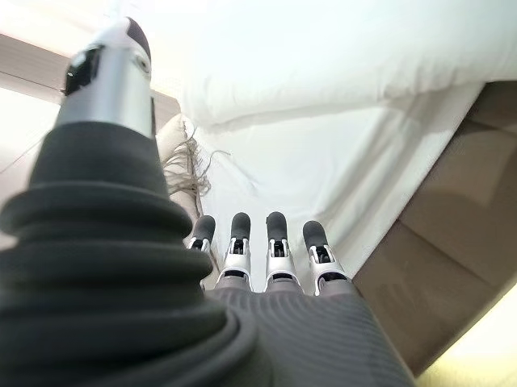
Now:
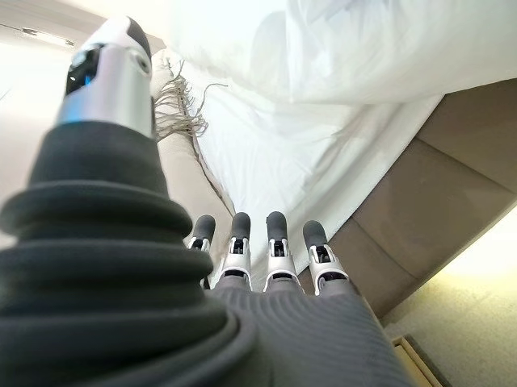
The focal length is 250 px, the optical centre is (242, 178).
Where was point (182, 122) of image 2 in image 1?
[189, 181]
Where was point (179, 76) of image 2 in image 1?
[192, 139]
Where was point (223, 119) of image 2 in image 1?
[224, 182]
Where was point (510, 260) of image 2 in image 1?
out of view
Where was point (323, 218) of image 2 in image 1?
hidden
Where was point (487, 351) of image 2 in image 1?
out of view
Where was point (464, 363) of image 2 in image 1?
out of view
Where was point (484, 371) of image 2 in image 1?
out of view
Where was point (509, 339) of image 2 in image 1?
out of view
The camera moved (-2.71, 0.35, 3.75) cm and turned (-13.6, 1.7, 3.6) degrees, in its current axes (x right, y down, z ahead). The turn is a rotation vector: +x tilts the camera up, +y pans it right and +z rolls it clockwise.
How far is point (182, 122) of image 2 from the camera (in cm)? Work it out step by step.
Same point in image 1: (189, 181)
Lens distortion: small
Without the rotation = (189, 181) rotated by (13.6, -1.7, -3.6) degrees = (178, 124)
Shift in x = 178 − 182 = -4 px, too small to triangulate
Depth ≈ 99.9 cm
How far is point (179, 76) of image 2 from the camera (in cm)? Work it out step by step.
Same point in image 1: (192, 139)
Lens distortion: small
Without the rotation = (192, 139) rotated by (13.6, -1.7, -3.6) degrees = (176, 78)
Shift in x = 176 − 179 = -3 px, too small to triangulate
Depth ≈ 106.6 cm
